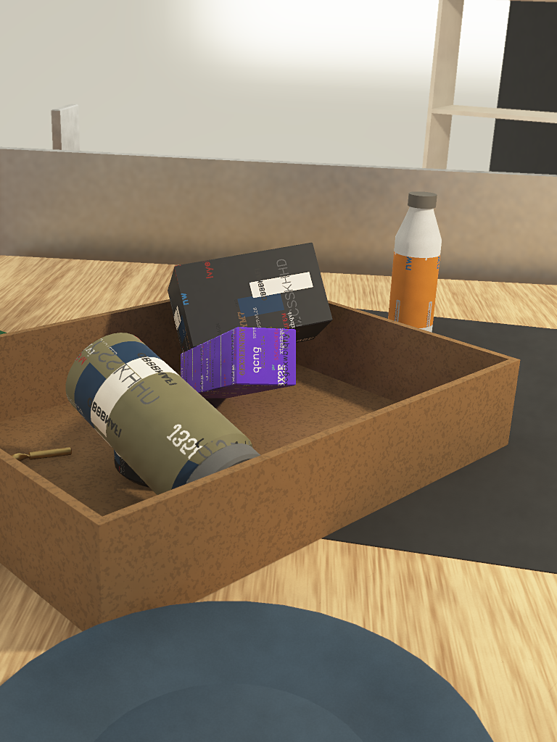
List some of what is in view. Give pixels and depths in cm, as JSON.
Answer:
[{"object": "box", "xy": [241, 362], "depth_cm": 62.0}, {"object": "jar", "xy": [152, 414], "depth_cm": 57.1}]

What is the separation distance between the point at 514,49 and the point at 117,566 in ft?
18.669

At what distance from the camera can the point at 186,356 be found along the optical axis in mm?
783

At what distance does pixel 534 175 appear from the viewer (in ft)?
4.122

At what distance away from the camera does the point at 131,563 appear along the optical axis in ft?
1.589

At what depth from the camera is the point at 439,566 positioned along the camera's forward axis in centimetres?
57.8

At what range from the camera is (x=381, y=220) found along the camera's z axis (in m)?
1.288

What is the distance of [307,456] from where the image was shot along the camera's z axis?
0.567 meters

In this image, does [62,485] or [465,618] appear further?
[62,485]

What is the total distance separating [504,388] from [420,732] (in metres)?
0.356

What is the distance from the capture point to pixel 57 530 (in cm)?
49.4

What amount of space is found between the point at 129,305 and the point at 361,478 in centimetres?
54.3

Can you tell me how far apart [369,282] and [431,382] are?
18.13 inches

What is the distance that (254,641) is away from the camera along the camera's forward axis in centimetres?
48.0

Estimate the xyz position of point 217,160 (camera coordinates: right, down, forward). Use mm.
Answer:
(-84, -294, 1269)

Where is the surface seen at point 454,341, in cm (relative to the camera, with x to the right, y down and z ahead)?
(14.8, -2.5, 76.4)

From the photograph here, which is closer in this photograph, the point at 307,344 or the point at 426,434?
the point at 426,434

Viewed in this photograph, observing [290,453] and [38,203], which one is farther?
[38,203]
